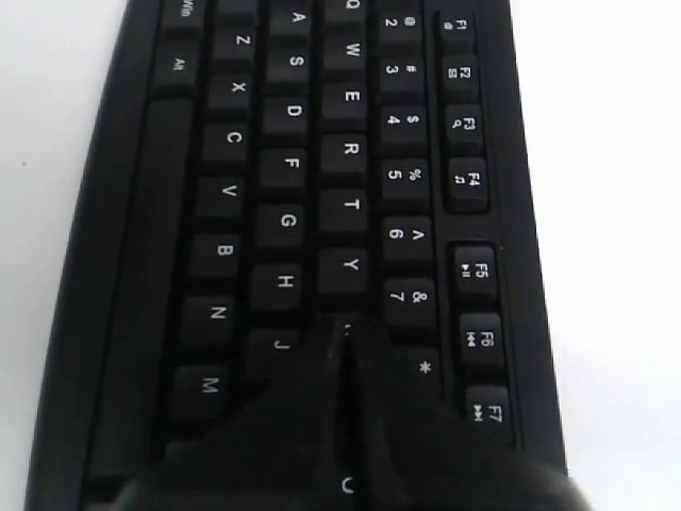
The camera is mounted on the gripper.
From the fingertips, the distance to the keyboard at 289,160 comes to 7.5 centimetres.
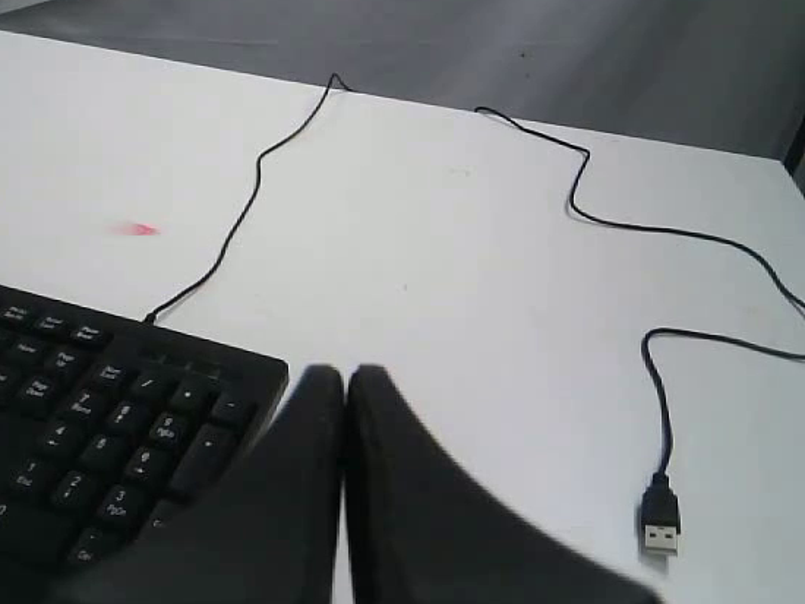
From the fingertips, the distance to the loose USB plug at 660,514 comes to 25.2 centimetres.
